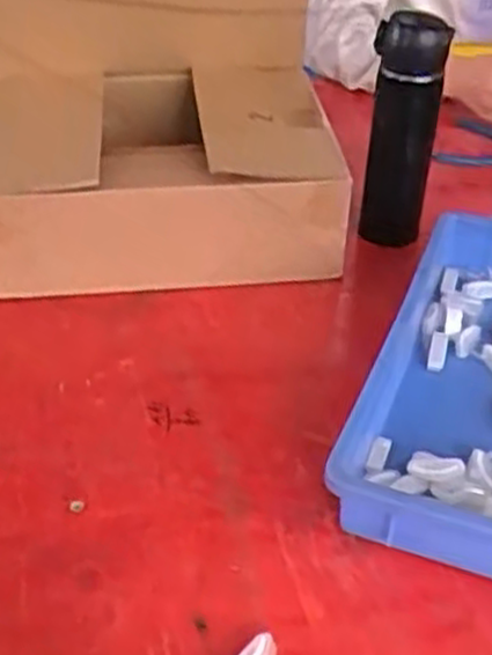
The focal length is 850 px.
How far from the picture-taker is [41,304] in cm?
78.8

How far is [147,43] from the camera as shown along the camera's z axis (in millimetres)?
907

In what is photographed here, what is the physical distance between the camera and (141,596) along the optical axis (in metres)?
0.53

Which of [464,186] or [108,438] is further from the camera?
[464,186]

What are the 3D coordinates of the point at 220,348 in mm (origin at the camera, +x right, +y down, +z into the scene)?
(-22, 18, 719)

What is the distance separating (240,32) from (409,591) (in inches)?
23.96

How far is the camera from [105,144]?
806 mm

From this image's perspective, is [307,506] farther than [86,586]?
Yes

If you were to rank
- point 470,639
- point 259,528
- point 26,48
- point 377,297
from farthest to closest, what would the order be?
1. point 26,48
2. point 377,297
3. point 259,528
4. point 470,639

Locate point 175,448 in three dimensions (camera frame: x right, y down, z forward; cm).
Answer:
(-5.4, 9.2, 63.8)

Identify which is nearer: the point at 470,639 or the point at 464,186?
the point at 470,639

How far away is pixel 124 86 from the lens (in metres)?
0.91

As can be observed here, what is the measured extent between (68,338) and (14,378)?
71mm

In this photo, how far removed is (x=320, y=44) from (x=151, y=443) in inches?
27.40

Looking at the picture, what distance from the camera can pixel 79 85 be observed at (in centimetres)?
86.5

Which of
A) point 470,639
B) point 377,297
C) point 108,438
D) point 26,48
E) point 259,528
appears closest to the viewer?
point 470,639

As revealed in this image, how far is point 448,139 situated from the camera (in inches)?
42.27

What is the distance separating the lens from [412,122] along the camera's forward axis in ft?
2.65

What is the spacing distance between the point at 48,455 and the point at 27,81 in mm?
427

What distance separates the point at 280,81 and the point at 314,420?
412 millimetres

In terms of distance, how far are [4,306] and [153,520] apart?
0.29 m

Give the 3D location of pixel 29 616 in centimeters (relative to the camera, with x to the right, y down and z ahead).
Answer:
(-13.4, 17.9, 51.4)

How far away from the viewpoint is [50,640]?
0.50 metres
